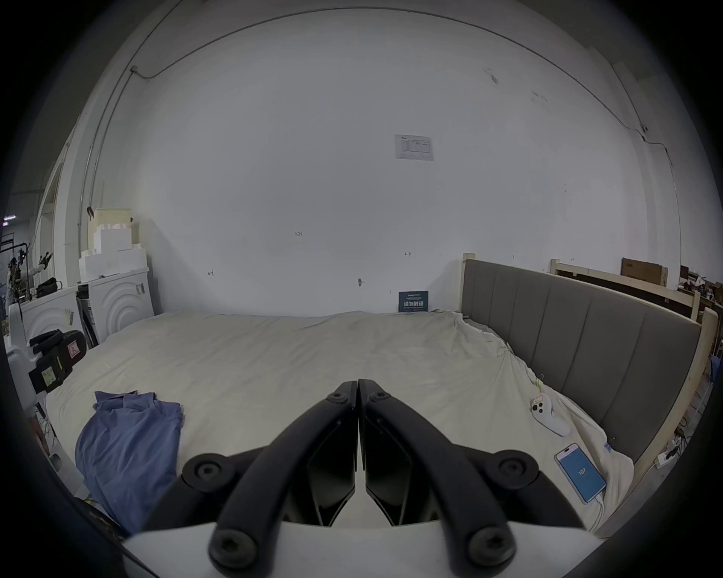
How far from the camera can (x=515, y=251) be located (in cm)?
116.4

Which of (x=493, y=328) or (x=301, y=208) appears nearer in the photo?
(x=493, y=328)

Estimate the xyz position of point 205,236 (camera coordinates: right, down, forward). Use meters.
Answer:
(-1.030, -0.350, 1.134)

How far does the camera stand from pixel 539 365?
0.48 m

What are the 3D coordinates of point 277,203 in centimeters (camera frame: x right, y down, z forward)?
(-48.7, -50.0, 110.7)

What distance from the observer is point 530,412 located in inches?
14.01

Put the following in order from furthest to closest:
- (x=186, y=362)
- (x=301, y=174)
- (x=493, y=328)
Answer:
1. (x=301, y=174)
2. (x=493, y=328)
3. (x=186, y=362)

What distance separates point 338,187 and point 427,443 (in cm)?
122.0

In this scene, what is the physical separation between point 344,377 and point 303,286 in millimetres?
733

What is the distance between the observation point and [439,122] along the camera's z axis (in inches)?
39.38

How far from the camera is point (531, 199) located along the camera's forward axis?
3.556 feet

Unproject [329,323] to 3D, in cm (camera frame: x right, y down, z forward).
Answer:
(-16.0, 16.8, 104.6)

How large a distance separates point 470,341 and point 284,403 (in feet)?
2.25

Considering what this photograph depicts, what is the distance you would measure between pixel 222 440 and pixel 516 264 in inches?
65.59

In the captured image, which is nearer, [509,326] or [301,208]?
[509,326]

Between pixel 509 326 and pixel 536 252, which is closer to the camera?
pixel 509 326

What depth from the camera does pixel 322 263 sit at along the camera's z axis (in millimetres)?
1183

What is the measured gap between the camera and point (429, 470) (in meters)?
0.04

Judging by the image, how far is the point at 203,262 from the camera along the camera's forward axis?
46.01 inches

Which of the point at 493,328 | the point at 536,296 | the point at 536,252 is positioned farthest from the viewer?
the point at 536,252

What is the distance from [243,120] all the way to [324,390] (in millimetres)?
1617

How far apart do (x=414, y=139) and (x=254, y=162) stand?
0.96m

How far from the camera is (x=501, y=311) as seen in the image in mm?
720
